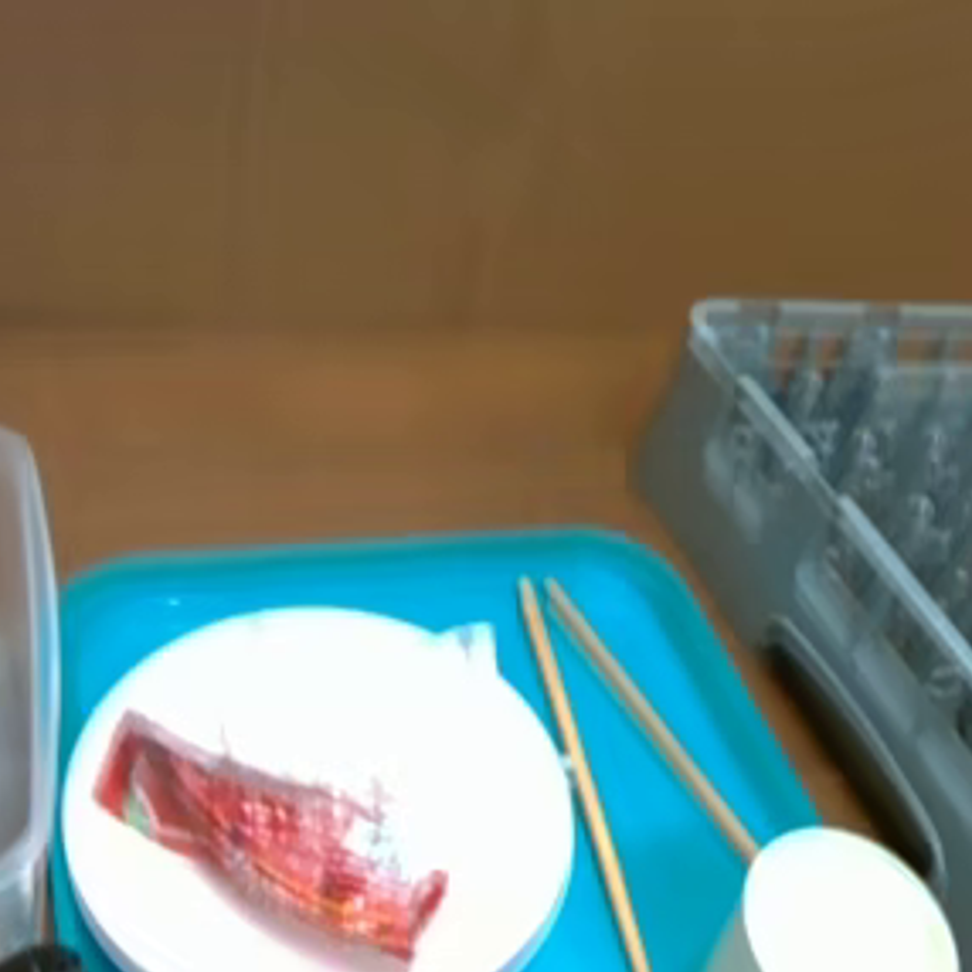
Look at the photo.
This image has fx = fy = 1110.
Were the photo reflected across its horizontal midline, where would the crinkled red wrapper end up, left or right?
Left

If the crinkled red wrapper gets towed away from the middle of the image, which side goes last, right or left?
Right

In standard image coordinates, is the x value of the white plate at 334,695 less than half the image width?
Yes

